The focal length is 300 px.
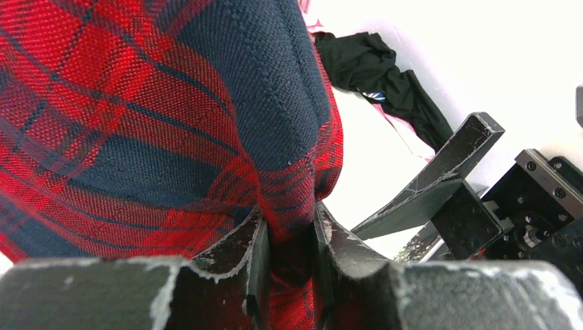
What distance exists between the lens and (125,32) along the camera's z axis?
0.300ft

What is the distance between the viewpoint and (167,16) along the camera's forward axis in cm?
8.5

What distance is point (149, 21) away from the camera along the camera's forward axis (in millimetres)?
88

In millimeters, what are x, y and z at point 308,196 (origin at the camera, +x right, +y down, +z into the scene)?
(4, 11, 110)

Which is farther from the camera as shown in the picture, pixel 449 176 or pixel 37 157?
pixel 449 176

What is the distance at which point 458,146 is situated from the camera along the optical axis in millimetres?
196

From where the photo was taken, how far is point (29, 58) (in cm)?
10.1

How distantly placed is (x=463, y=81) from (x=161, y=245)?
705mm

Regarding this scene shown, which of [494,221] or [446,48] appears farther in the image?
[446,48]

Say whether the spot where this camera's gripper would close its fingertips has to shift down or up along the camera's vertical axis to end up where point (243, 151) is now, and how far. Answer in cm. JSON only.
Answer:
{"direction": "up", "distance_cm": 2.4}

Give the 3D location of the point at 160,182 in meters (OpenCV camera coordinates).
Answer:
(-0.056, 0.007, 0.121)

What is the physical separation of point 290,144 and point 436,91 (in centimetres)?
72.7

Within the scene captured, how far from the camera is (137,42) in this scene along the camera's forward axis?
92 millimetres

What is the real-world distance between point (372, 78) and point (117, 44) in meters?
0.681

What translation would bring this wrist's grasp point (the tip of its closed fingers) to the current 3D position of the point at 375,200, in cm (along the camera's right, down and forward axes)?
(17.3, 5.6, 49.4)

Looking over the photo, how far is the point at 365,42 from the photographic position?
745 mm

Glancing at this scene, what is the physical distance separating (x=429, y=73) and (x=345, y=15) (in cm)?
28.5

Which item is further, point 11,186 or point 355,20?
point 355,20

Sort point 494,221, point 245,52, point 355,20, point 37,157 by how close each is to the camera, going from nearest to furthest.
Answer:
point 245,52
point 37,157
point 494,221
point 355,20

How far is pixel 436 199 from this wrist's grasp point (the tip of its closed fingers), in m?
0.122

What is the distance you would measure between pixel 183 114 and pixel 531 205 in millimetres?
205

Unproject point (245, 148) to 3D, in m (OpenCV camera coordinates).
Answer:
(-0.017, -0.006, 0.097)

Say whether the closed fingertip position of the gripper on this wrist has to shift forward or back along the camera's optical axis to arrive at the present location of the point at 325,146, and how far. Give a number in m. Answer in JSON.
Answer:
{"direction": "back", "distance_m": 0.035}

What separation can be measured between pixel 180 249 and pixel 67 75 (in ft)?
0.292

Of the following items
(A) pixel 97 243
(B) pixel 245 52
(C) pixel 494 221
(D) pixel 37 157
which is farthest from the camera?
(C) pixel 494 221

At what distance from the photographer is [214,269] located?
66 mm

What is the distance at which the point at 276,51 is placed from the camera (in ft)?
0.266
